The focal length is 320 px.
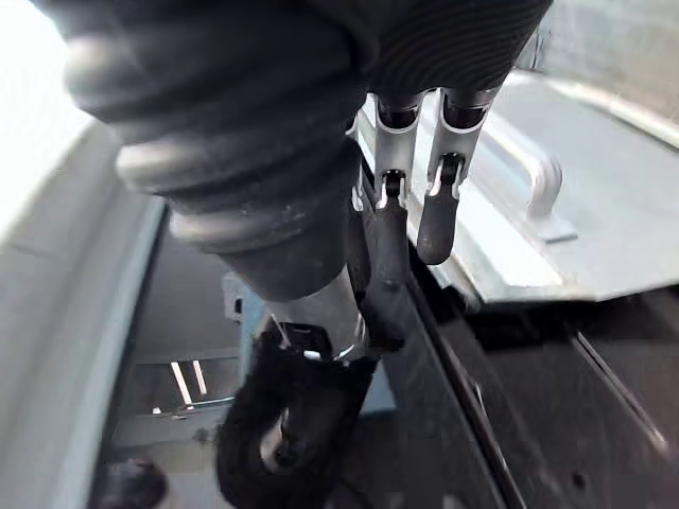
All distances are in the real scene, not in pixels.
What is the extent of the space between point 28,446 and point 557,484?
0.735 ft

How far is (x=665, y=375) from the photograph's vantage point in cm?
15.0

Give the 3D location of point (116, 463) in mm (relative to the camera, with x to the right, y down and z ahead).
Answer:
(-94, 87, 138)

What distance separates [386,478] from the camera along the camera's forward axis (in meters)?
0.124

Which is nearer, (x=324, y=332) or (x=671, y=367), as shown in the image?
(x=324, y=332)

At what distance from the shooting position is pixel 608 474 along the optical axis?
0.406 ft

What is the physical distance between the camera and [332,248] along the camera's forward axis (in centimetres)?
8.5

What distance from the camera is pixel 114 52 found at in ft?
0.114

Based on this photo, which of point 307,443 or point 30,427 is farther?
point 30,427

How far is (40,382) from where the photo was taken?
0.158 meters

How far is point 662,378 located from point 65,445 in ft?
0.934

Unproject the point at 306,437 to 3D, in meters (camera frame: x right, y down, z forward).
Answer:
(-0.006, 0.037, 0.068)

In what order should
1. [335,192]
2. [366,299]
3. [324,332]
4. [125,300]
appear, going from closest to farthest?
[335,192] < [324,332] < [366,299] < [125,300]

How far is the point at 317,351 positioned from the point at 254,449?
0.028 m

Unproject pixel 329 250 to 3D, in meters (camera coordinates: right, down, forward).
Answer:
(-0.001, -0.004, 0.082)

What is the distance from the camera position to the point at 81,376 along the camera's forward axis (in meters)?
0.168

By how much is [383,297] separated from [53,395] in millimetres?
171

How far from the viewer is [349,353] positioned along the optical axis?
0.241 feet

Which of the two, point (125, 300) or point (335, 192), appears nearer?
point (335, 192)

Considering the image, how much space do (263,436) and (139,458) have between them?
0.332ft

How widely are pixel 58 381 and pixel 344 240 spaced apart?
0.551 ft

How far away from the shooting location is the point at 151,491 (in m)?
0.131

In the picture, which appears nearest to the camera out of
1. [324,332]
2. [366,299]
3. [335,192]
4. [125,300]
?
[335,192]
